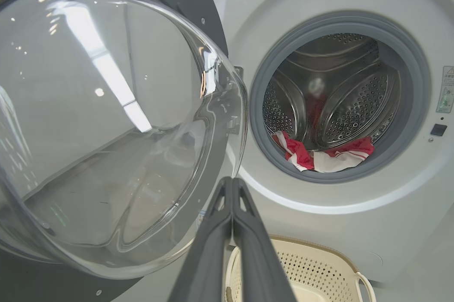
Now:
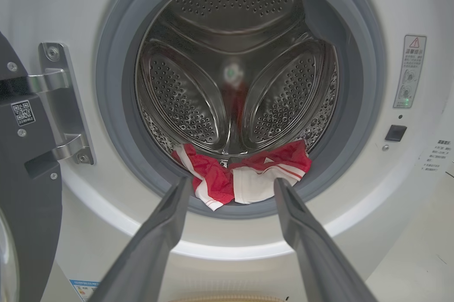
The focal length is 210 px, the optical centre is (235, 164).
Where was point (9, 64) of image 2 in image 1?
[226, 76]
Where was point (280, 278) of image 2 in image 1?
[339, 236]
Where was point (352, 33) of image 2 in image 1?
[406, 65]
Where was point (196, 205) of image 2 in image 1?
[288, 167]
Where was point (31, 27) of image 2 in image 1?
[229, 58]
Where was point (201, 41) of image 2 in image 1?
[295, 62]
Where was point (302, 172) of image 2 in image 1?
[367, 155]
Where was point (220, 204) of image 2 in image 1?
[305, 169]
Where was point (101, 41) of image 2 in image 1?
[260, 67]
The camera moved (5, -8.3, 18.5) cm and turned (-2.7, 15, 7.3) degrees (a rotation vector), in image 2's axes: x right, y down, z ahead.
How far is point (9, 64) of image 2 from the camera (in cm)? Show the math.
Same point in image 1: (226, 76)
Lens distortion: too large to triangulate
Depth ~ 15.3 cm
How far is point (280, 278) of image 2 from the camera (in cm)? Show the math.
Same point in image 1: (339, 236)
Lens distortion: small
Without the rotation = (339, 236) rotated by (2.7, -15, -7.3) degrees = (283, 210)
Shift in y = 210 - 278 = -68 px
Pixels from centre = 210 - 164 = 46 px
Depth = (focal length * move down - pixels from centre * move ahead) / shift = (210 * (-8.3) - 46 * 18.5) / (-68) = (-1743 - 851) / (-68) = -2594 / (-68) = 38.1 cm
